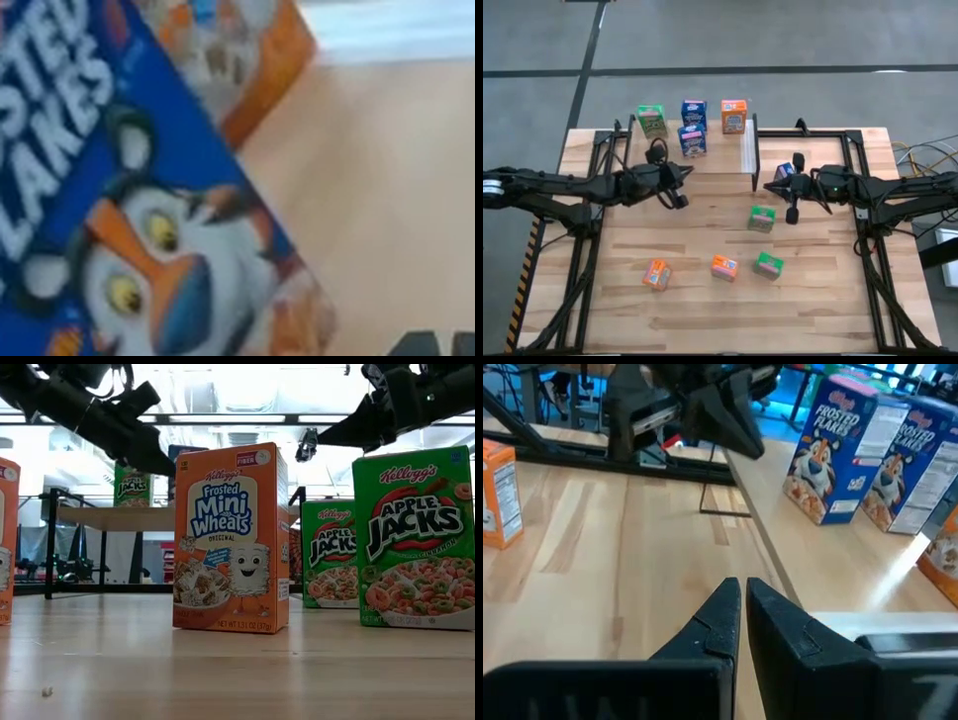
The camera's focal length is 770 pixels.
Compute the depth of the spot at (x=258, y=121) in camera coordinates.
Somewhere near 282 millimeters.

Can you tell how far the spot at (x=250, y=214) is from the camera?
About 168 millimeters from the camera.

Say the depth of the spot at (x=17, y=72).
It's roughly 126 millimeters from the lens.

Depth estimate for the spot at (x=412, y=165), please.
222 millimeters or so.

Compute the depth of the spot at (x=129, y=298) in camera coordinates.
Around 138 millimeters.

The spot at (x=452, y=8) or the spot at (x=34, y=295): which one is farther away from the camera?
Probably the spot at (x=452, y=8).

